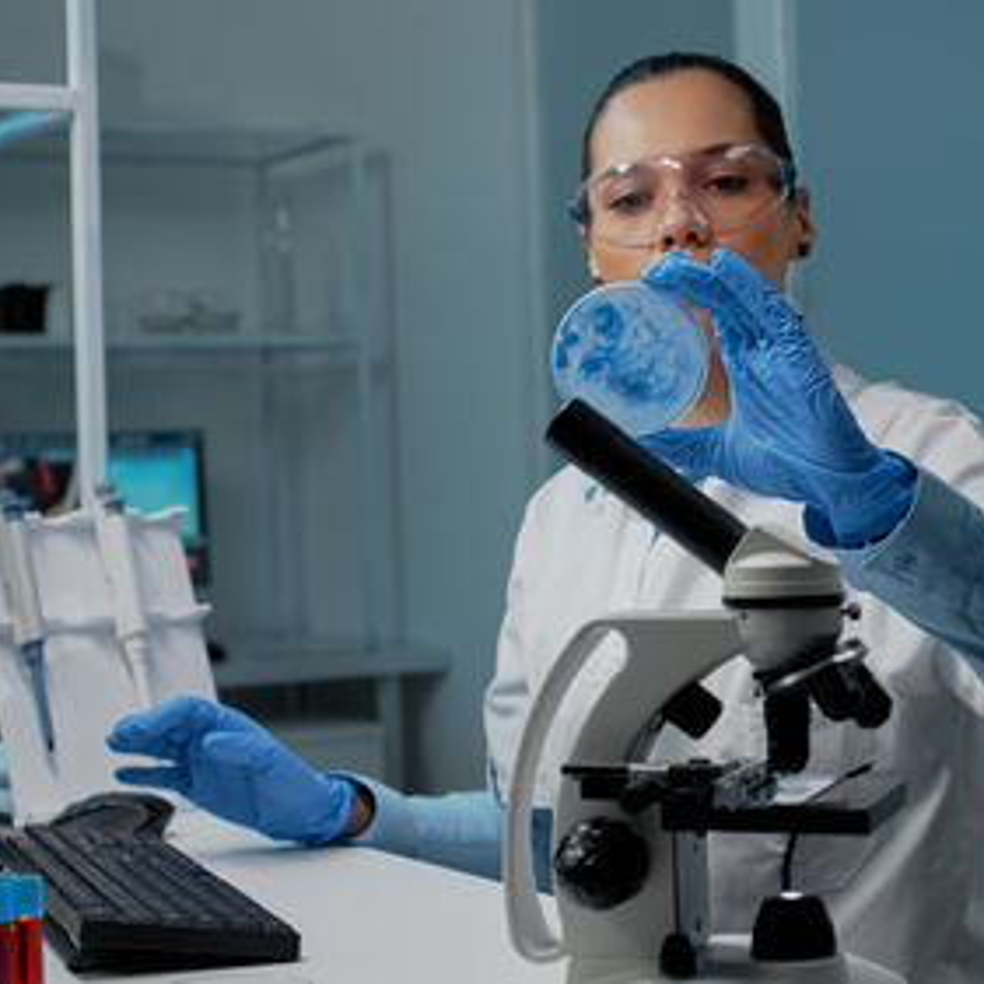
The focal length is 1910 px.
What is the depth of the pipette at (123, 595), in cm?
184.7
